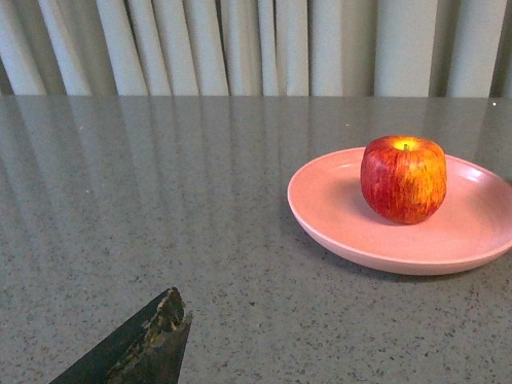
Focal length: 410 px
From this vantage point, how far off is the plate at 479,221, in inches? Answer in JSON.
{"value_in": 13.5}
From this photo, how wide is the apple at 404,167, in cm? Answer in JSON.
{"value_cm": 6.7}
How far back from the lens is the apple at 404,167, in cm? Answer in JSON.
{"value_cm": 30.5}
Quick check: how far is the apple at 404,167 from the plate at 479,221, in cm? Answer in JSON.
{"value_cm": 9.2}
